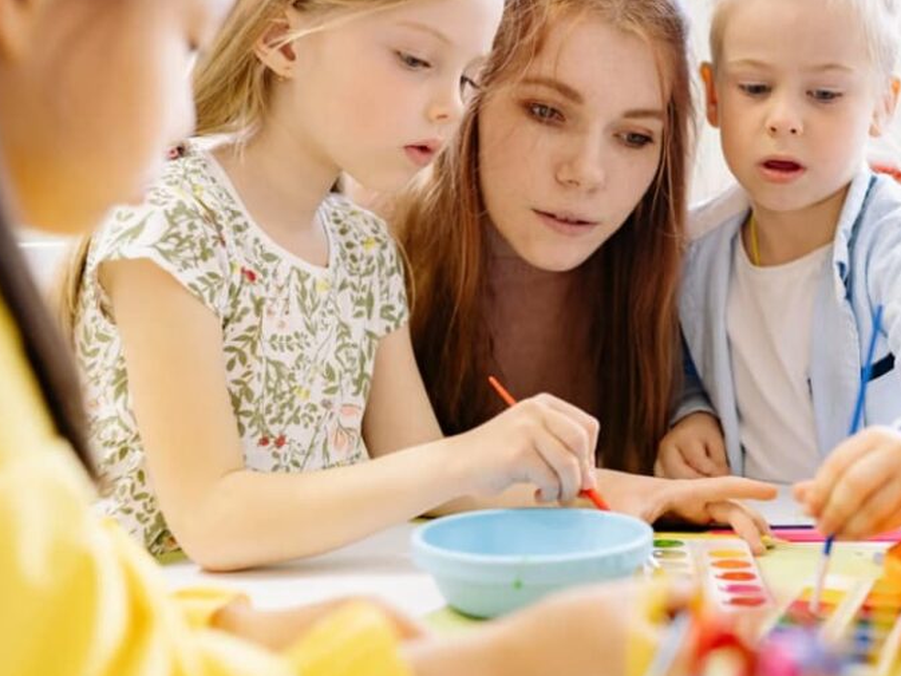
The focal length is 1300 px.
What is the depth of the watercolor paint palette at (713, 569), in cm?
84.4
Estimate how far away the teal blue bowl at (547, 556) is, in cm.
74.8
